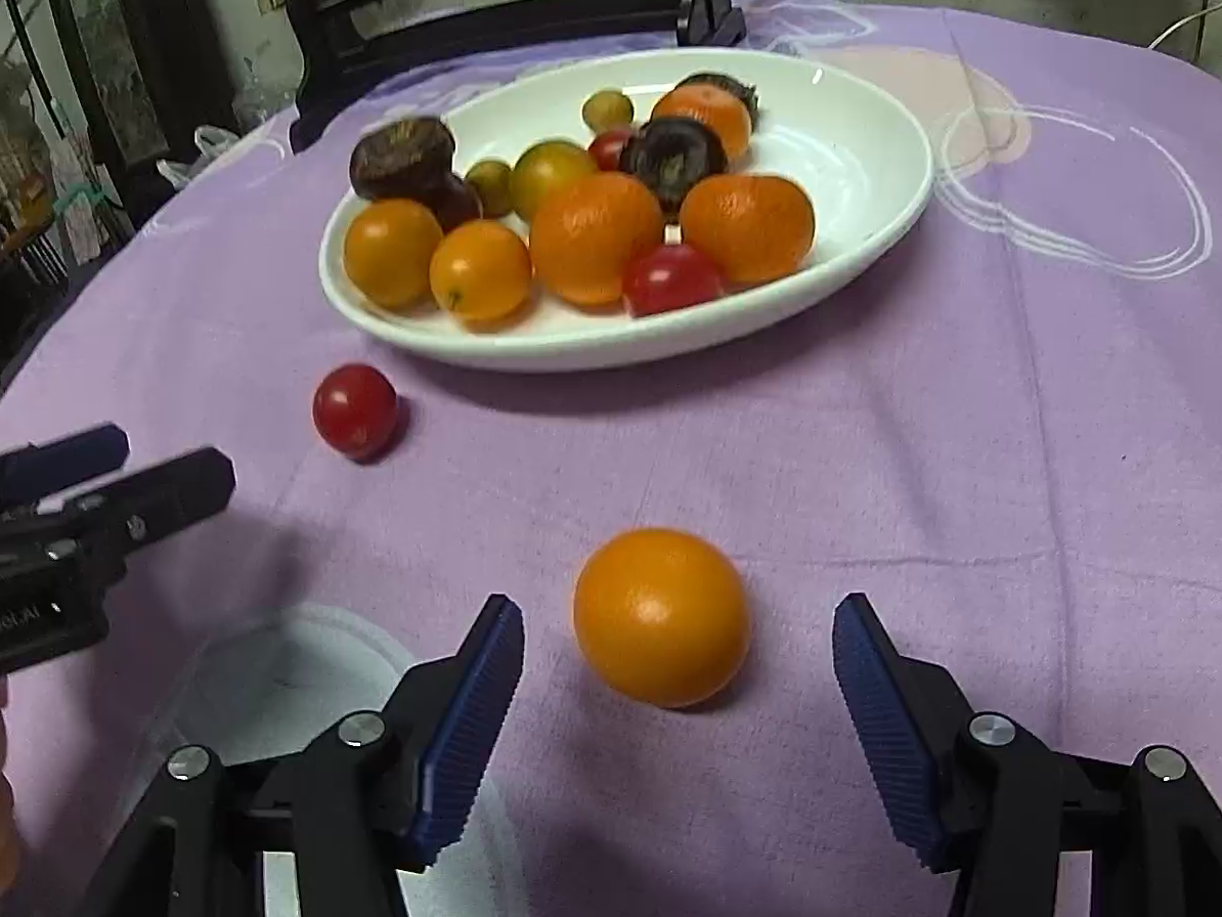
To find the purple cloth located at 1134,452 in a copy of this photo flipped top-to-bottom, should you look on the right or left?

right

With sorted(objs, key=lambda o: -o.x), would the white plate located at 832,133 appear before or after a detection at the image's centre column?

before

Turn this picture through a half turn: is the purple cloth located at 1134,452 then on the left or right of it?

left

